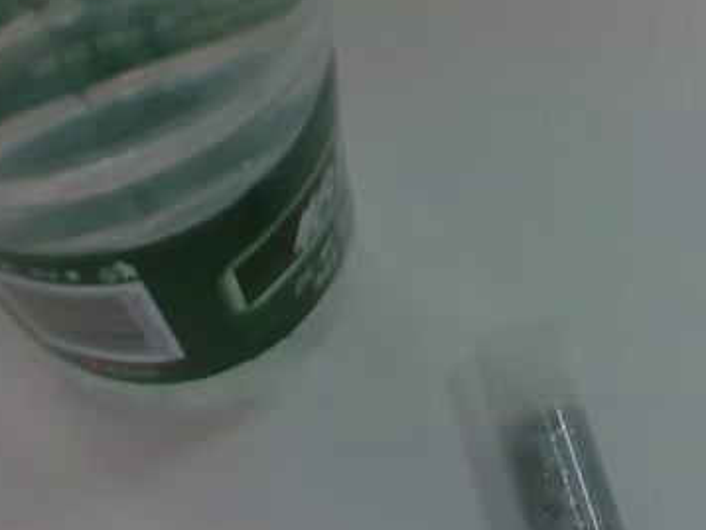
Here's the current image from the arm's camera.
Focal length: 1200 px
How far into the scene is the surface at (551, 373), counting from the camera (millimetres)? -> roughly 215 millimetres
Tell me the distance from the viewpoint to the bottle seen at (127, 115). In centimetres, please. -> roughly 12.5 centimetres
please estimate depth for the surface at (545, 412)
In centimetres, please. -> roughly 21.1 centimetres
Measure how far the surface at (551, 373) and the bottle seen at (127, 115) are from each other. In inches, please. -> roughly 4.4 inches
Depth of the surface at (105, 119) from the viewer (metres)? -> roughly 0.124 metres
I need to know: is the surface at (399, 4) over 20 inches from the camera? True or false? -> false
